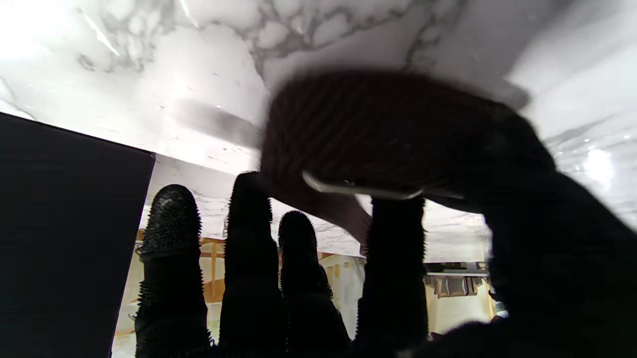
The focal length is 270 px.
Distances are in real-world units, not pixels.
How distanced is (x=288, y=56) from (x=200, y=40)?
2.8 cm

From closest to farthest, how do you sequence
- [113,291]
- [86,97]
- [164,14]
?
[164,14], [86,97], [113,291]

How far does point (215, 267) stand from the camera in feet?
2.297

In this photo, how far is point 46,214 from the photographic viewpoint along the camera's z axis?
127mm

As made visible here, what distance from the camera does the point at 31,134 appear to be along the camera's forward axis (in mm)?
130

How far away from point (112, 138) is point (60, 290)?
7.9 cm

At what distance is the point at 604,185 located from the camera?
19.3 cm

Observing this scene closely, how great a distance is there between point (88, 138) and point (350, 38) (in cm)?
14.6

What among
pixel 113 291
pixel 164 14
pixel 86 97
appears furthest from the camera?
pixel 113 291

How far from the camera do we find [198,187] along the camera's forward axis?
8.97 inches

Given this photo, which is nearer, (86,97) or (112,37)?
(112,37)

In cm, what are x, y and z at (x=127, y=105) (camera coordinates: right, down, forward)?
(-8.1, -3.4, 11.9)

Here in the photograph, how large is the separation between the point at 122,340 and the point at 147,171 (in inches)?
20.57

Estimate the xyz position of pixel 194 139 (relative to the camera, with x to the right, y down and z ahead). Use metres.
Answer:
(-0.064, -0.023, 0.148)

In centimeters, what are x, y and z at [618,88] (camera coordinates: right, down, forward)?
(11.5, -3.5, 9.9)

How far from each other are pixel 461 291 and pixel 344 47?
2.776 meters

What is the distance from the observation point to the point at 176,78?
103mm

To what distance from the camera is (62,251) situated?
128 millimetres

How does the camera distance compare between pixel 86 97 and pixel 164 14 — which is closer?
pixel 164 14

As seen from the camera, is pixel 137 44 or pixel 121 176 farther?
pixel 121 176

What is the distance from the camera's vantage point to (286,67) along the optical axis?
0.095 m

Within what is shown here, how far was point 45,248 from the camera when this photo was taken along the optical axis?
124 mm

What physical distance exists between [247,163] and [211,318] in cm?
62.5
